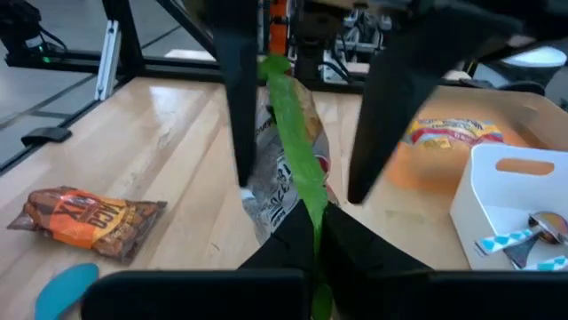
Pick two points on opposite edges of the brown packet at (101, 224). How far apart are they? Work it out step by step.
Physical size ≈ 12.1 cm
Edge pixels: (20, 212), (148, 232)
Size in pixels = √((148 - 20)² + (232 - 212)²) = 130 px
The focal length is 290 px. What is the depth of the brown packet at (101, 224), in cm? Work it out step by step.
Depth = focal length × physical size / size in pixels = 290 × 12.1 / 130 = 27.0 cm
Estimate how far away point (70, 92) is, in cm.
236.0
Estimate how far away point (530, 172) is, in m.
0.305
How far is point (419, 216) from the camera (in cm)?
32.5
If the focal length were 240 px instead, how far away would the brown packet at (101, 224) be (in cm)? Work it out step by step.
Depth = focal length × physical size / size in pixels = 240 × 12.1 / 130 = 22.3 cm
